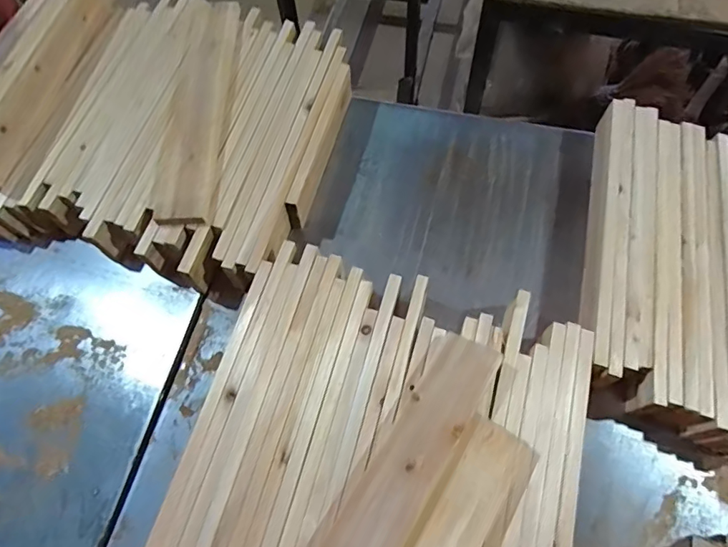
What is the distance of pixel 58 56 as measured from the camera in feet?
2.831

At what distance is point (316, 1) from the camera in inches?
80.69

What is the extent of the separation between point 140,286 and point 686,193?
0.893 m

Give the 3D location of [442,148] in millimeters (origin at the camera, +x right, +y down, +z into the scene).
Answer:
(151, -238, 892)

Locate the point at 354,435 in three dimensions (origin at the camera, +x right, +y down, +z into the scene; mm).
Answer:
(-11, 206, 601)

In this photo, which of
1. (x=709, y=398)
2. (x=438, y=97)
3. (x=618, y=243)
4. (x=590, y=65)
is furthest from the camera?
(x=438, y=97)

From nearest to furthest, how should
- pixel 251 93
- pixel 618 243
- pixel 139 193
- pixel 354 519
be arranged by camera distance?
1. pixel 354 519
2. pixel 618 243
3. pixel 139 193
4. pixel 251 93

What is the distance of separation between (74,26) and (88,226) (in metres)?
0.420

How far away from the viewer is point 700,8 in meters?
0.982

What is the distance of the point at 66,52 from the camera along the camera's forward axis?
0.873 meters

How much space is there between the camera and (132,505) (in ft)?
2.125

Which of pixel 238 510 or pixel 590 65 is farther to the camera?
pixel 590 65

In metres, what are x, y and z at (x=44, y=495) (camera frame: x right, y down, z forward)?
(-0.428, 0.297, 0.647)

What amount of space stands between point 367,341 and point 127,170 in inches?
19.39

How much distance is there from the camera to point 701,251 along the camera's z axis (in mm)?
690

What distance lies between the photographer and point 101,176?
0.786m

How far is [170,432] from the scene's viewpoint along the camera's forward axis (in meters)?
0.689

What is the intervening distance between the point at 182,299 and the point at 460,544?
21.18 inches

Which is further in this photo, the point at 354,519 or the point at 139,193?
the point at 139,193

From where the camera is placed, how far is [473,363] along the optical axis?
0.594 metres

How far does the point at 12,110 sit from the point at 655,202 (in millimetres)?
1045

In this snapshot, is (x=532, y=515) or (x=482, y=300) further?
(x=482, y=300)

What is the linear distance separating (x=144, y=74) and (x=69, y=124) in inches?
6.19
